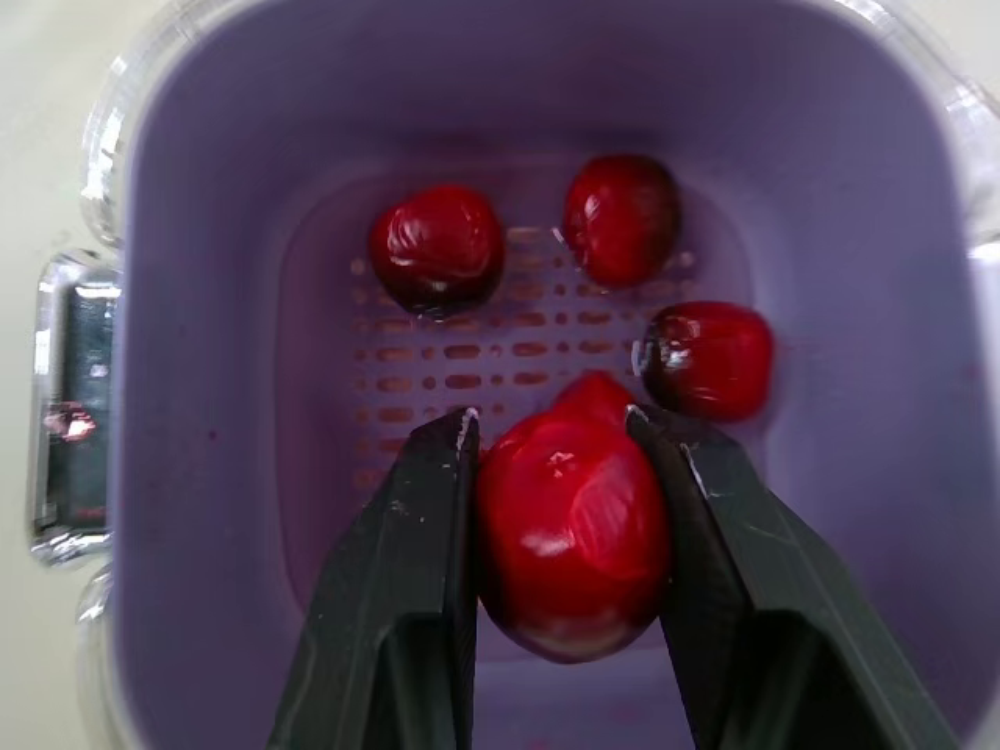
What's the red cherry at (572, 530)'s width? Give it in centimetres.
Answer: 2.2
